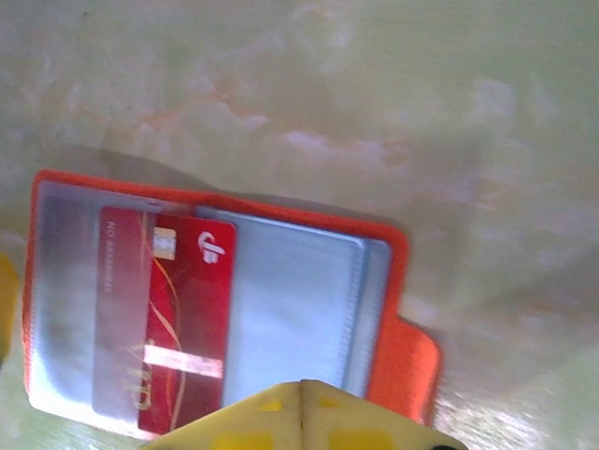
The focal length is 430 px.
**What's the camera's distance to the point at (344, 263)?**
The depth is 5.6 inches.

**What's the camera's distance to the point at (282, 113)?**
The depth is 5.9 inches.

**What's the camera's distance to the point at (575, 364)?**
The depth is 4.9 inches.

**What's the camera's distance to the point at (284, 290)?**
The depth is 5.8 inches.

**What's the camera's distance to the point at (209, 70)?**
The depth is 6.2 inches.

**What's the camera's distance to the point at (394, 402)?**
The depth is 5.6 inches.

